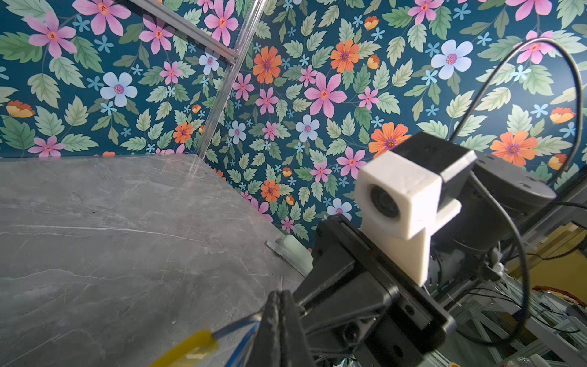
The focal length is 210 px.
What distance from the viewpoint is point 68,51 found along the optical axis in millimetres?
440

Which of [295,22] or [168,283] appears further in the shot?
[295,22]

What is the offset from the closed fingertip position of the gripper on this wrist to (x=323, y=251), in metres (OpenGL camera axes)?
(0.037, -0.003, -0.085)

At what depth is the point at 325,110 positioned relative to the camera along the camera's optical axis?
0.70 metres

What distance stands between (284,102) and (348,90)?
0.23 m

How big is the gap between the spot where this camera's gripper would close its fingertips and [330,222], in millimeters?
90

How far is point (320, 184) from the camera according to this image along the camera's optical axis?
743mm

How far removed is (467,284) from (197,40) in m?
0.78

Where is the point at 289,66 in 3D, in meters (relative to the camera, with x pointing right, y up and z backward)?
(0.028, 0.393, -0.722)

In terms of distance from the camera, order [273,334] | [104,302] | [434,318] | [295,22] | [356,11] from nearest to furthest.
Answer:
1. [273,334]
2. [434,318]
3. [104,302]
4. [356,11]
5. [295,22]

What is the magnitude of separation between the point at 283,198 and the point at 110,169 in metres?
0.55

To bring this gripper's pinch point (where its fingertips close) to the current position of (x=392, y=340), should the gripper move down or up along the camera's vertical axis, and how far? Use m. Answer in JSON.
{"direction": "down", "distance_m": 0.043}

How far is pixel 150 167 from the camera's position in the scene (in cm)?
65.6

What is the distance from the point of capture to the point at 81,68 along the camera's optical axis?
0.47 meters

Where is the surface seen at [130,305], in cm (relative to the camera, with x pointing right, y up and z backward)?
(-25.6, -19.0, -34.7)

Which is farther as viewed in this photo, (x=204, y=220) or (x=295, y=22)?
(x=295, y=22)

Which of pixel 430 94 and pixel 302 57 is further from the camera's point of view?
pixel 302 57

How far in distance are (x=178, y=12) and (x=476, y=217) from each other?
0.75 meters

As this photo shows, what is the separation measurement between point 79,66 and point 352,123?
72.1 cm

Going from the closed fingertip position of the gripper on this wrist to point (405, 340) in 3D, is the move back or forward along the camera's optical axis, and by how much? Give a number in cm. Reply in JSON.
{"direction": "forward", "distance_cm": 3.2}

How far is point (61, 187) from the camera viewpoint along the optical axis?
447mm

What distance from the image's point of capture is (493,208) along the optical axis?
0.14m

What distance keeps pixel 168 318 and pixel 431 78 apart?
2.662 feet

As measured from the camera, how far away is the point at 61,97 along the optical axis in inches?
18.55

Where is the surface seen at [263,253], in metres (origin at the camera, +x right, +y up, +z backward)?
(-0.054, -0.191, -0.618)

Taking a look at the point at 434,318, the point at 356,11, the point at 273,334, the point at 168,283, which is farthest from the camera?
the point at 356,11

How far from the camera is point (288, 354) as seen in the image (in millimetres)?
61
